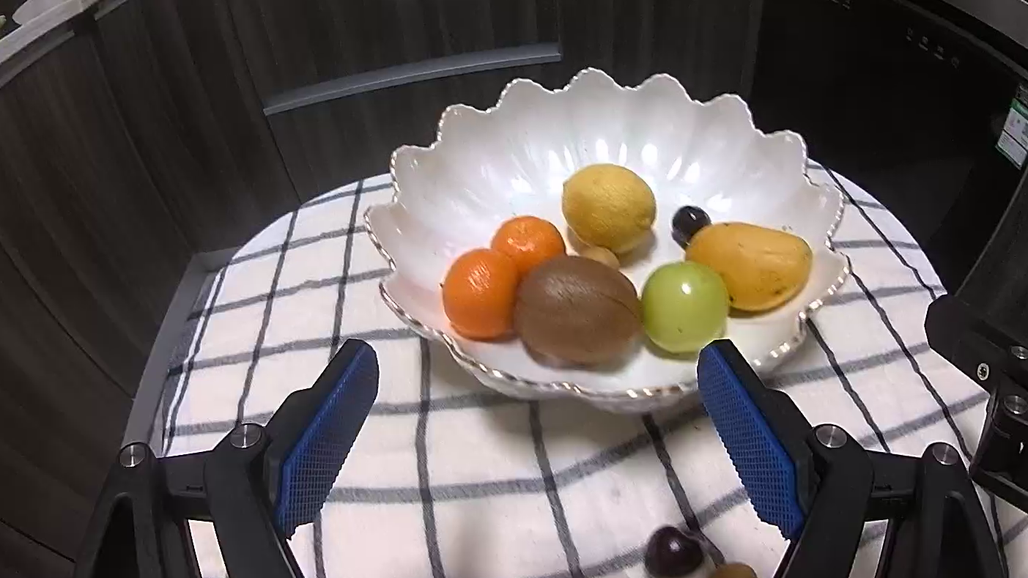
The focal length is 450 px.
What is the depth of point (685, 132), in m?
0.345
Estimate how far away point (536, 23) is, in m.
0.753
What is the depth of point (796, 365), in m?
0.225
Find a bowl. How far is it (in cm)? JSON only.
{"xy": [500, 162], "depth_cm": 34.7}
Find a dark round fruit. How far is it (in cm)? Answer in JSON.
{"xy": [675, 556], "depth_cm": 14.2}
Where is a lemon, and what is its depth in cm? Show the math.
Pixel: (609, 209)
Edges: (575, 173), (641, 239)
Apparent size = √((641 - 575)² + (239 - 173)²) = 93 px
Real size ≈ 5.8 cm
Distance from the camera = focal length × real size / apparent size = 450 × 5.8 / 93 = 28.1 cm
